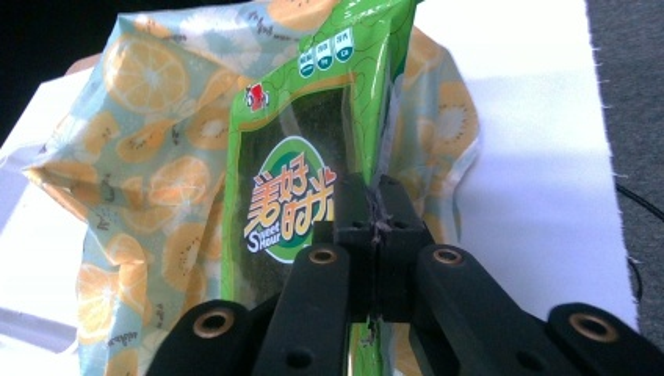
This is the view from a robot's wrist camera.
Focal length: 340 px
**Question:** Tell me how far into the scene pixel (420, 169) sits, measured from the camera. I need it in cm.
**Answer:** 16.3 cm.

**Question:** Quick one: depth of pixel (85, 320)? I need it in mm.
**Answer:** 194 mm.

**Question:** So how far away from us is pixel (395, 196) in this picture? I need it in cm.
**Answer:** 9.3 cm.

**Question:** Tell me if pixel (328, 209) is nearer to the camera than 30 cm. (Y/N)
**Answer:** Y.

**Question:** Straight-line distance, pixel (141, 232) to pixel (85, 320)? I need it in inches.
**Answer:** 2.6 in.

